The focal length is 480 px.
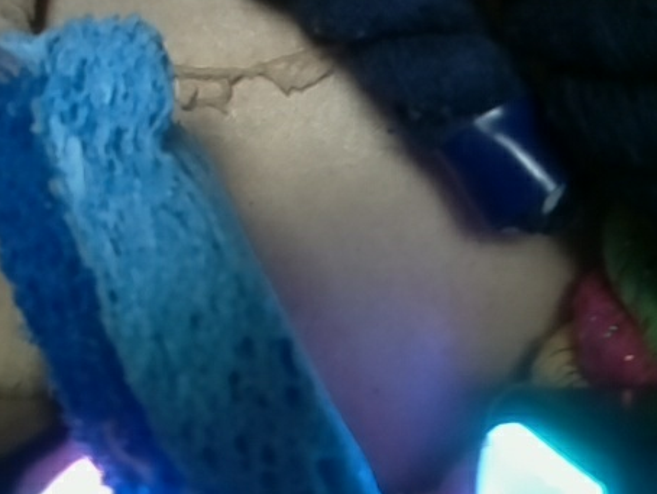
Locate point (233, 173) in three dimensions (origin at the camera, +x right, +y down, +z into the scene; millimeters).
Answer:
(-13, -10, 65)

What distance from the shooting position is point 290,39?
0.207 feet

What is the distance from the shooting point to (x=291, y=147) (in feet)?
0.214

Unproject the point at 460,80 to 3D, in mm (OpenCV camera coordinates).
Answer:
(15, -19, 56)

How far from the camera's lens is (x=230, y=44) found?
6.2 cm

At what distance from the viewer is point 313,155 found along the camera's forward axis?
0.066 meters

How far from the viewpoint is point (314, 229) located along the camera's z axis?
67 millimetres

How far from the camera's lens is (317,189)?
2.61 inches

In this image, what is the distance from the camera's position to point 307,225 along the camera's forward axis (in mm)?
67

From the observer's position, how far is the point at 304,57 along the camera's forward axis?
0.064m

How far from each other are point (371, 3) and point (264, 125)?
20 millimetres

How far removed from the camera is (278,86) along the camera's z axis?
0.064 meters

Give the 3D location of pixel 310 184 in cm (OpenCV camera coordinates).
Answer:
(-0.2, -0.9, 6.6)
